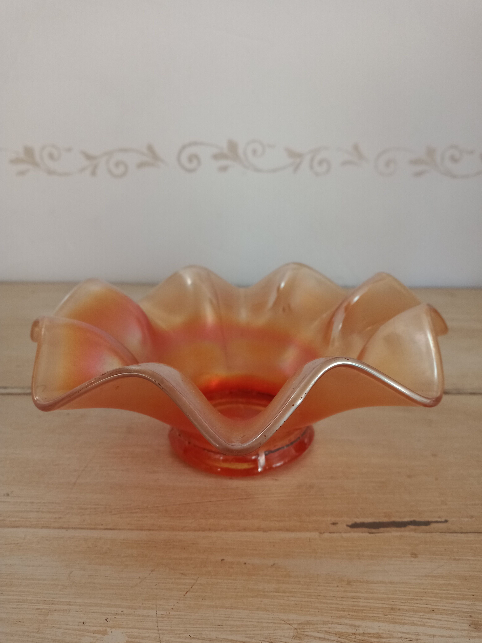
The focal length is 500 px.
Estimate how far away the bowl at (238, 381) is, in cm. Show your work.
Endpoints: (31, 378), (442, 368)
True size: about 22.4 cm
Size in the image = sqrt((442 - 31)^2 + (378 - 368)^2) = 411 px
Distance = focal length * true size / size in the image = 500 * 22.4 / 411 = 27.3 cm
